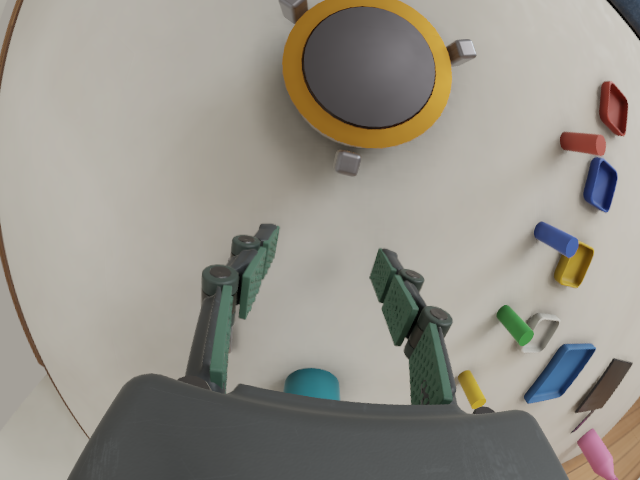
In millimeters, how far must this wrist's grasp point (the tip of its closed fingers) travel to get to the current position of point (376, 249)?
75

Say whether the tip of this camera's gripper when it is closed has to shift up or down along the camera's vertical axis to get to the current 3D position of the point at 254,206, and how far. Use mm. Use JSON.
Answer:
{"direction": "up", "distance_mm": 43}

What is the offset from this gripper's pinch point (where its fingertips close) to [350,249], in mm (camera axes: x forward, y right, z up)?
(60, 21, 8)

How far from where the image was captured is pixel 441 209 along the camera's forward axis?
0.217 metres

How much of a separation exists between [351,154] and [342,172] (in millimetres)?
12

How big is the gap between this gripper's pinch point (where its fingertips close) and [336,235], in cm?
6.0

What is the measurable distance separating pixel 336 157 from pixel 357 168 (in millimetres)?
15

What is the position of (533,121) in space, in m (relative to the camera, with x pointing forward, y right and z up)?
(0.186, 0.200, 0.111)

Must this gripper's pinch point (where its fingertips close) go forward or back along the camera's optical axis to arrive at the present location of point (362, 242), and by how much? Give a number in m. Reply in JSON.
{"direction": "forward", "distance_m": 0.058}

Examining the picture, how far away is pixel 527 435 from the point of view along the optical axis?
0.036m

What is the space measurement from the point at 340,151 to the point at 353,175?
0.62 inches

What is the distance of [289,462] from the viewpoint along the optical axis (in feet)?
0.100

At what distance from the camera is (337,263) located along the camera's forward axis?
23.4cm

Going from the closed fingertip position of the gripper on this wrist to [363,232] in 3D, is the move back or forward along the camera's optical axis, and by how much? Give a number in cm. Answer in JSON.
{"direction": "forward", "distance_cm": 5.5}

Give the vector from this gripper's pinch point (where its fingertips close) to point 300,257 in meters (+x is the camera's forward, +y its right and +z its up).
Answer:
(0.063, -0.021, 0.001)

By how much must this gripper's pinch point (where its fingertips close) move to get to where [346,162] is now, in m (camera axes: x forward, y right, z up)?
(-0.018, 0.011, 0.060)

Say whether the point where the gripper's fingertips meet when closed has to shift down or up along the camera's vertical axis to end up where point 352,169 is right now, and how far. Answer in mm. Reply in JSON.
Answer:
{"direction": "up", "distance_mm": 56}

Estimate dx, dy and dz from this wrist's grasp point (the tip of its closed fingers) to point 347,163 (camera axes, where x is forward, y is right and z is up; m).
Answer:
(-0.018, 0.011, 0.059)

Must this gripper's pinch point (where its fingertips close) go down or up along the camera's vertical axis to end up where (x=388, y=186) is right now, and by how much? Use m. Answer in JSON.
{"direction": "up", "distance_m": 0.058}

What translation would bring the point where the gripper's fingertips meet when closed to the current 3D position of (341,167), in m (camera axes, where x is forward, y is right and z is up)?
(-0.017, 0.008, 0.057)
